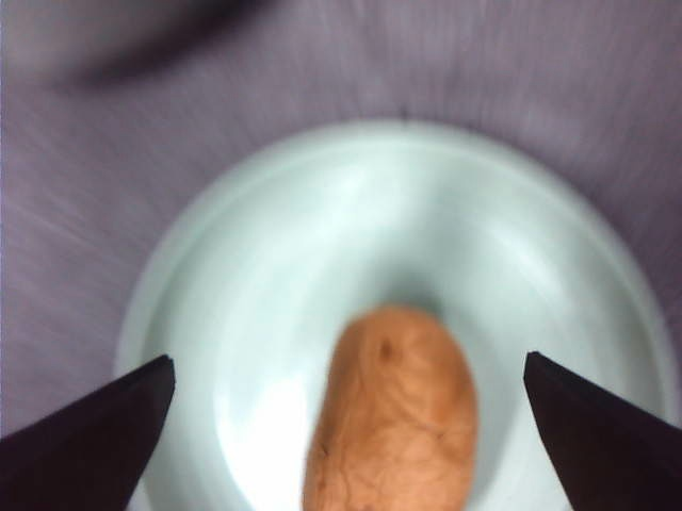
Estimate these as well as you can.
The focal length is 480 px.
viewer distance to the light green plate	19.7 cm
